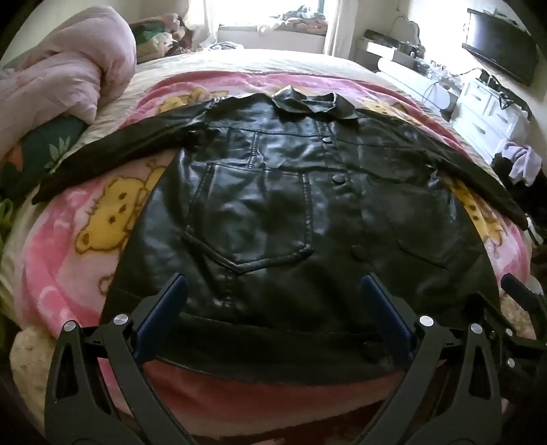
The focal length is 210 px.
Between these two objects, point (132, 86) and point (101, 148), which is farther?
point (132, 86)

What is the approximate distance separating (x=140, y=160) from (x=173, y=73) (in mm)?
834

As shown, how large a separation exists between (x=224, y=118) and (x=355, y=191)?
0.267 meters

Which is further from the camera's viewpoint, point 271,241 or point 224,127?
point 224,127

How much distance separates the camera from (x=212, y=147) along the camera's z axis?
0.303m

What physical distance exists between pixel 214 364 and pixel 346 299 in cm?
11.6

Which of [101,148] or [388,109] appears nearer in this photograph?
[101,148]

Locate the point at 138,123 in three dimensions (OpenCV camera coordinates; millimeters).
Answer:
(-284, -201, 347)

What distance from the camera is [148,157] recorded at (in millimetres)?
296

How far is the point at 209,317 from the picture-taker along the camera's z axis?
0.142 m

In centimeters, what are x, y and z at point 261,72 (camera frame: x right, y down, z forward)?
(-4.3, -55.3, 66.3)

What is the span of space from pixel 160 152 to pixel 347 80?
2.429 feet

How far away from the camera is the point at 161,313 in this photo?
0.079 meters

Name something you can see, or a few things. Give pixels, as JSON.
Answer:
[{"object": "dark screen", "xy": [499, 45]}, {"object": "pink quilt", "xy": [68, 68]}, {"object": "pink cartoon blanket", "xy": [68, 259]}]

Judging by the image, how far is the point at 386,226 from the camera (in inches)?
8.51

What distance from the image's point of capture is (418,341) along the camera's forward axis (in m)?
0.054

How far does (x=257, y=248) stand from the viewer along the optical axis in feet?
0.620

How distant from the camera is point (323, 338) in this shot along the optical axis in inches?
5.38
